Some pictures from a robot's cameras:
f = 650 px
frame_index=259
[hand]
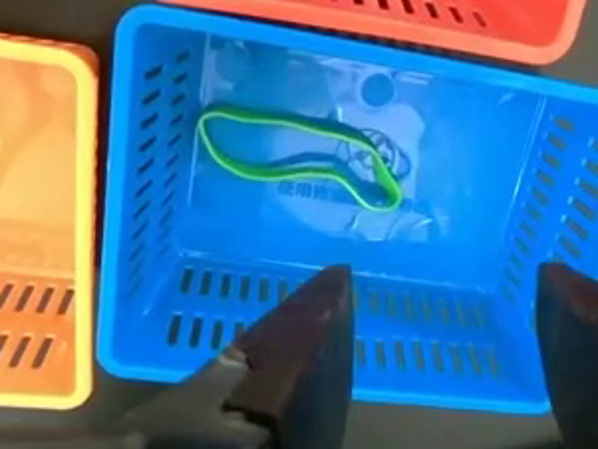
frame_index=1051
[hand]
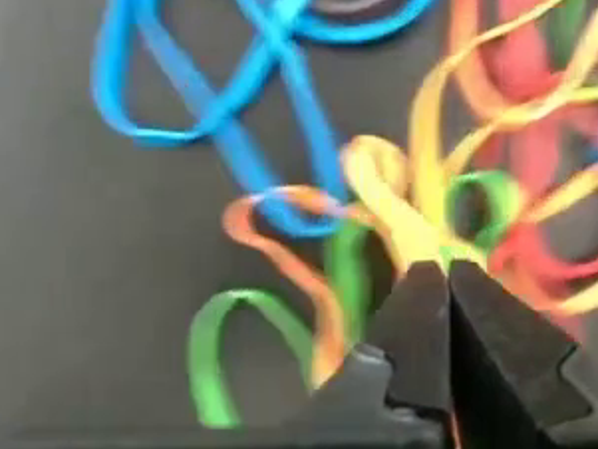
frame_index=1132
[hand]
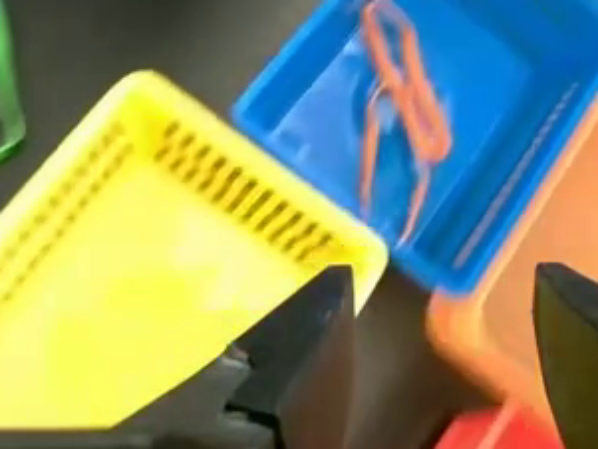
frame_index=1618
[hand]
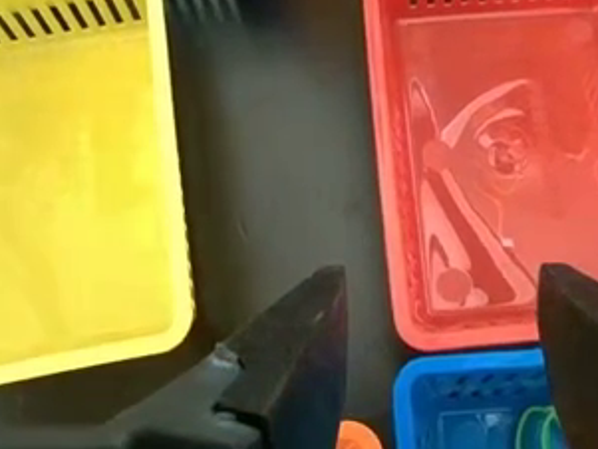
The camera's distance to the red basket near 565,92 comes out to 0.243 m.
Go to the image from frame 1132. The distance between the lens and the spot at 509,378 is 0.237 m.
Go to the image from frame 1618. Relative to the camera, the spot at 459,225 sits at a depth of 0.234 m.
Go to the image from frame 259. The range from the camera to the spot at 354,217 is 0.247 m.
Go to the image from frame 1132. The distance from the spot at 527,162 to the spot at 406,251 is 0.076 m.
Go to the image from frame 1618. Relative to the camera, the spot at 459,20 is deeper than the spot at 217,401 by 0.191 m.
